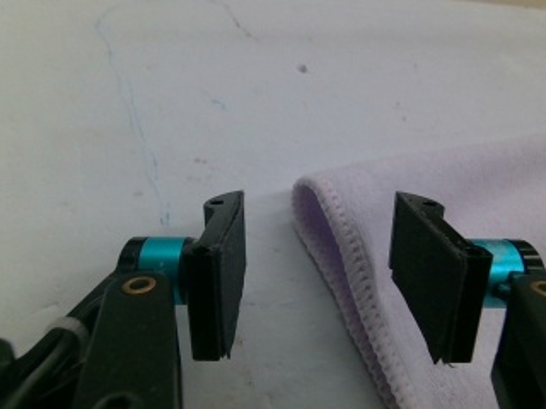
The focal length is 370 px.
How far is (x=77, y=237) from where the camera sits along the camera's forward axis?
11.0 cm

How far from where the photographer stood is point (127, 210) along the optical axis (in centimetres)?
11.9

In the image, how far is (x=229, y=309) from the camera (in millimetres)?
77

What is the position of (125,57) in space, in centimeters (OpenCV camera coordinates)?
(-6.5, -6.5, 16.3)

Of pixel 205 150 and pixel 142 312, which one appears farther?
pixel 205 150

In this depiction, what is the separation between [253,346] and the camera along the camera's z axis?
104mm

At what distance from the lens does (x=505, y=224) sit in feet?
0.532

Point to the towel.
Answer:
[517,186]

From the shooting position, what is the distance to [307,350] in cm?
10.8

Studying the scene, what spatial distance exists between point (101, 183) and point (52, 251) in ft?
0.089

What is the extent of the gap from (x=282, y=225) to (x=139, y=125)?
0.219 feet

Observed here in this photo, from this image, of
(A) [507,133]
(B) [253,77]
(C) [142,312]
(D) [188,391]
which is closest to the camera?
(C) [142,312]

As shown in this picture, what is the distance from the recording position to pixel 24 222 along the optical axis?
0.357ft

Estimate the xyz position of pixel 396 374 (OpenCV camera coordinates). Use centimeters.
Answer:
(3.5, 4.8, 10.4)

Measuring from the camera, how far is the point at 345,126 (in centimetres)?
17.5

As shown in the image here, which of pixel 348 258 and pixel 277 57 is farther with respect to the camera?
pixel 277 57

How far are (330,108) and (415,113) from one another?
53 millimetres

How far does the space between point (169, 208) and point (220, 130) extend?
0.146 ft
